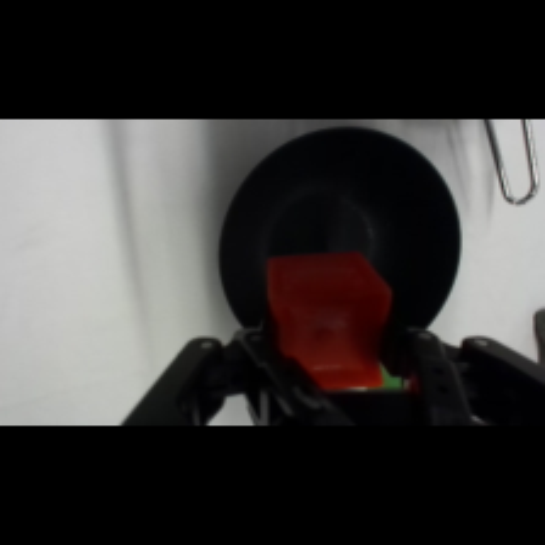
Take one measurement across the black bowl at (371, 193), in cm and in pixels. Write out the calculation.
Real size ≈ 16.9 cm
Opposite edges: (225, 226), (458, 229)
Size in the image = √((458 − 225)² + (229 − 226)²) = 233 px
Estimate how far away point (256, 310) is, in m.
0.23
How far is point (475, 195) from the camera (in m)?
0.27
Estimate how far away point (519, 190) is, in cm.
27.0
